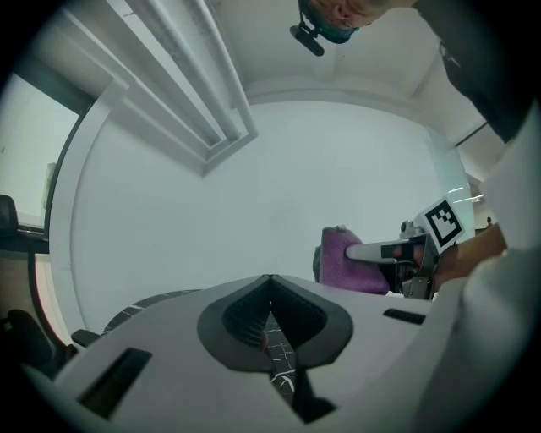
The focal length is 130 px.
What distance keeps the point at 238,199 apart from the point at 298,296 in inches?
37.38

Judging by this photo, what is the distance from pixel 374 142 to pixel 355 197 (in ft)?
1.873

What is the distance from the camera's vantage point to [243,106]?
0.718 m

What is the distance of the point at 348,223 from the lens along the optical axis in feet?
2.636

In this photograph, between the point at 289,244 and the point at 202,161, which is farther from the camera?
the point at 202,161

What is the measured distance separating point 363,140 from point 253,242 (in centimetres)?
122.4

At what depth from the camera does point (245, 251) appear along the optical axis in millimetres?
916

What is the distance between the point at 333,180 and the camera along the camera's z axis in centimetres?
85.3

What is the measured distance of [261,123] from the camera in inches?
40.64

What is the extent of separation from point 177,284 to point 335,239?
1.128 metres

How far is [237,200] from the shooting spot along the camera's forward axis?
96.7 cm

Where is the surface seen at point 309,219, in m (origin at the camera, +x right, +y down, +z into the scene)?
(0.269, 0.025, 0.861)

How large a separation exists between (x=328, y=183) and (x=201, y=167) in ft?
3.520

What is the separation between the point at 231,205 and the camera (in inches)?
38.14

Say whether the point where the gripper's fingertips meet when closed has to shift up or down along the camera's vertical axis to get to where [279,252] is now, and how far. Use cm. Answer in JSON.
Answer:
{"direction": "down", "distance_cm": 20.4}

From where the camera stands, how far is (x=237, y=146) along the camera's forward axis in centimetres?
103.6

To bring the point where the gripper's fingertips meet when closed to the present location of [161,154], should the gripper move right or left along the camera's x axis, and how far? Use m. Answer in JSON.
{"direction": "left", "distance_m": 0.719}

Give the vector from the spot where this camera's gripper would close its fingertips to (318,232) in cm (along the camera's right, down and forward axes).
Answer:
(31.7, 6.4, 73.2)

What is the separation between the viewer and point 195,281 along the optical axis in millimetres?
906

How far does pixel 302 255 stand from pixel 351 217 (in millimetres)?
434

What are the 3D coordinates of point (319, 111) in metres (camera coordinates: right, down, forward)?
(0.455, -0.974, 0.947)

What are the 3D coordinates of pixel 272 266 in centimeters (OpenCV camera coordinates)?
(1.2, 36.3, 87.1)

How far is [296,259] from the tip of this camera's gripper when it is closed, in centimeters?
80.0

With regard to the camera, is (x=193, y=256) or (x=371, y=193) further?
(x=193, y=256)
